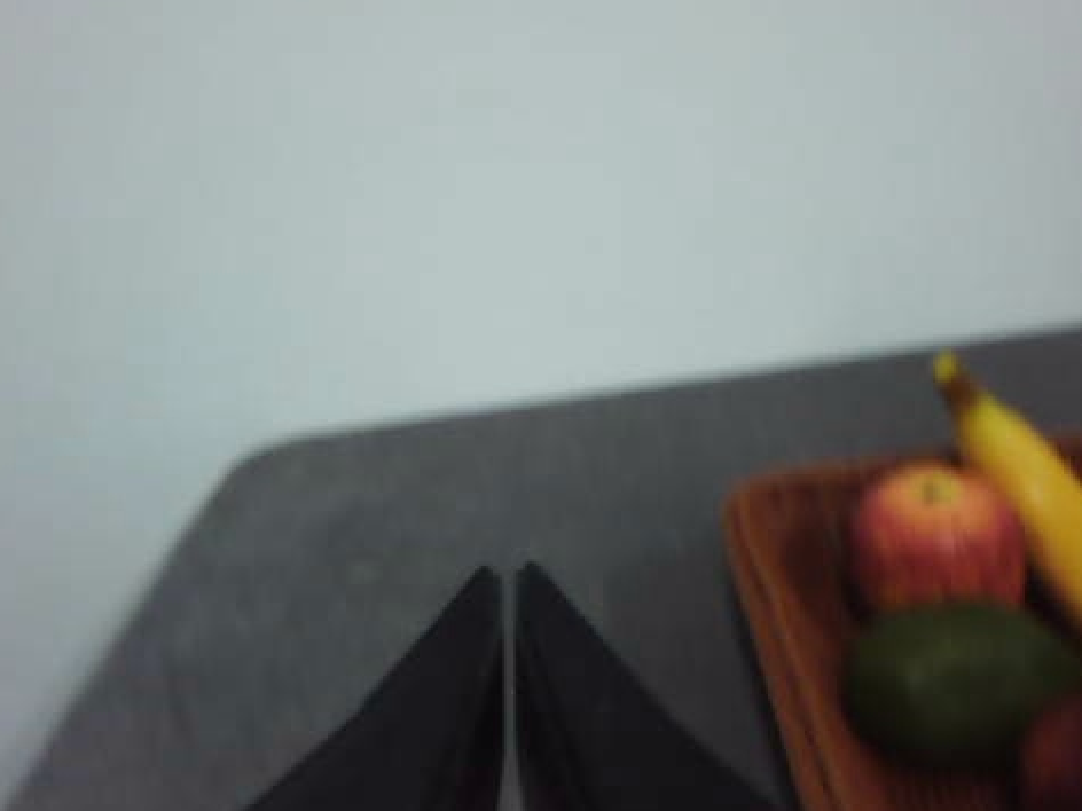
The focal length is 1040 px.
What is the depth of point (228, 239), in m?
0.726
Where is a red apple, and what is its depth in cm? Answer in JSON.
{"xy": [934, 530], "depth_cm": 40.5}
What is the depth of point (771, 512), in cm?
47.2
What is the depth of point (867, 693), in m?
0.363
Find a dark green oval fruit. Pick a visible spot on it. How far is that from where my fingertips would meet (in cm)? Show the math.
Where the fingertips would meet: at (518, 597), depth ≈ 12.3 cm
Dark green oval fruit: at (947, 683), depth ≈ 35.1 cm
Ahead = object depth - fingertip depth = 35.1 - 12.3 = 22.8 cm
Right of the fingertips ≈ 14.6 cm
Down from the fingertips ≈ 8.3 cm
Distance = √(ahead² + right² + down²) = √(22.8² + 14.6² + 8.3²) = 28.3 cm
